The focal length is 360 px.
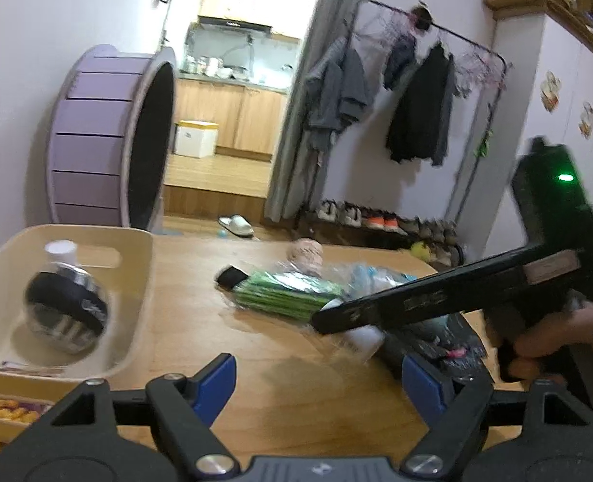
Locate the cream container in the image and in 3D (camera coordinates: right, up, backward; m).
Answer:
(132, 299), at (-0.155, -0.052, -0.311)

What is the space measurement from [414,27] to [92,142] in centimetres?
180.5

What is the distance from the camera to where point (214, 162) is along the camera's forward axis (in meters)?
2.990

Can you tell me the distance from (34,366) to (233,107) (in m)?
3.448

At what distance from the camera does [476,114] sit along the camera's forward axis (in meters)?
2.052

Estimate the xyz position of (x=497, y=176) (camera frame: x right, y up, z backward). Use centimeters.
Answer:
(118.6, 40.8, -187.2)

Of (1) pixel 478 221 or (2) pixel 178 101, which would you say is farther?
(2) pixel 178 101

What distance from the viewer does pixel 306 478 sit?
0.169 ft

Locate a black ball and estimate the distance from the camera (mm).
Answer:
(66, 311), 202 mm

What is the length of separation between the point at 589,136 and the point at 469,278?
2512mm

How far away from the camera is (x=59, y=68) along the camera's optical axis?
949mm

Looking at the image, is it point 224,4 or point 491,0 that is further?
point 224,4

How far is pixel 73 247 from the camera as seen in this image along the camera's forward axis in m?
0.265

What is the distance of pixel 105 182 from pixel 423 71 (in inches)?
62.43

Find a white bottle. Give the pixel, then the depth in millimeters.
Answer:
(61, 253), 252 millimeters

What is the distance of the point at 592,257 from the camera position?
14.7 centimetres

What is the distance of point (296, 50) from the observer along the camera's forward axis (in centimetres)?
348.1

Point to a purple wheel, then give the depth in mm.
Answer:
(104,136), 906 mm

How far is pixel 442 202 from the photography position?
89.36 inches

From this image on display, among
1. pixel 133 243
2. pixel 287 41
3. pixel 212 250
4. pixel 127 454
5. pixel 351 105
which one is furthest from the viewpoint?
pixel 287 41

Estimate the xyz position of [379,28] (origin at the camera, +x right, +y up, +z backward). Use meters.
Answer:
(0.445, 1.222, -1.742)
